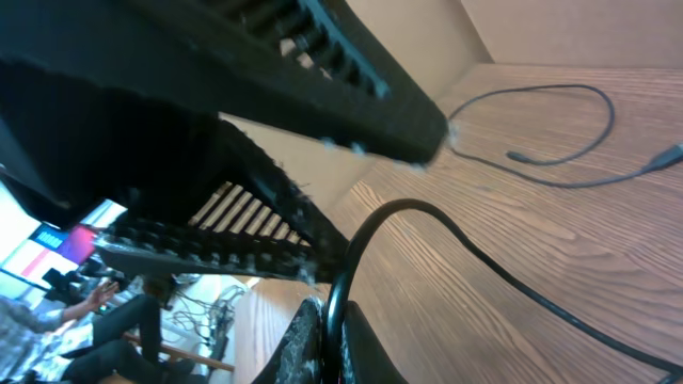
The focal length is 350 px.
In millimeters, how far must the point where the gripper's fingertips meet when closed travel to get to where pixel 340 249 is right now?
28

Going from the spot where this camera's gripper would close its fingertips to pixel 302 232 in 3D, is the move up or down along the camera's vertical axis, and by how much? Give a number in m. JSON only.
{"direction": "up", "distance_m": 0.020}

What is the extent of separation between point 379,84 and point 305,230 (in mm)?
66

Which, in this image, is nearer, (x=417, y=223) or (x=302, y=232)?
(x=302, y=232)

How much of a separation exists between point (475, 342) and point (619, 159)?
275mm

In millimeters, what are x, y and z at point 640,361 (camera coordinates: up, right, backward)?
(-140, 247, -282)

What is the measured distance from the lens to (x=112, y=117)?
0.092 m

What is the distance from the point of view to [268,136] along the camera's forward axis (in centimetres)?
71.3

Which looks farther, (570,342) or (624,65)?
(624,65)

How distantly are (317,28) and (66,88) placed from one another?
55 mm

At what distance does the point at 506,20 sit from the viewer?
616 mm

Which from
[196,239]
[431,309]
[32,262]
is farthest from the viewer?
[32,262]

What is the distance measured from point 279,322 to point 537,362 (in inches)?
17.95

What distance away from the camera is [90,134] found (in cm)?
8.6

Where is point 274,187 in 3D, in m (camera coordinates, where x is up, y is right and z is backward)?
(0.001, -0.023, -0.128)

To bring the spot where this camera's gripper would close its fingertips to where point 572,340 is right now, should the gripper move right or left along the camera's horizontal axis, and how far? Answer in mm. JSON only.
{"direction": "right", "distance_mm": 219}

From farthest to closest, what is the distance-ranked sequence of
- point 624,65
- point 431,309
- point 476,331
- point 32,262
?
point 32,262
point 624,65
point 431,309
point 476,331

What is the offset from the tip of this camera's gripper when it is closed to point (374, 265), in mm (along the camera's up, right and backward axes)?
(-90, 59, -485)

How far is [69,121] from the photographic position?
0.256 feet

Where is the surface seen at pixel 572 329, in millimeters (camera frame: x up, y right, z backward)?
(-132, 223, -327)

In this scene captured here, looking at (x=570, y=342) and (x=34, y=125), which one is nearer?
(x=34, y=125)

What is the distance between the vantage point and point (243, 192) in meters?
0.132

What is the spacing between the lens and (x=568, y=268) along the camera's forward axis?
36.6 cm

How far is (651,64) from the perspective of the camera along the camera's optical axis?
45.7 cm

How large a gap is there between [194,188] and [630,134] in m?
0.506

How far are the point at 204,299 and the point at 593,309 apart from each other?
3.329 metres

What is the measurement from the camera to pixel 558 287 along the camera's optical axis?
0.359 meters
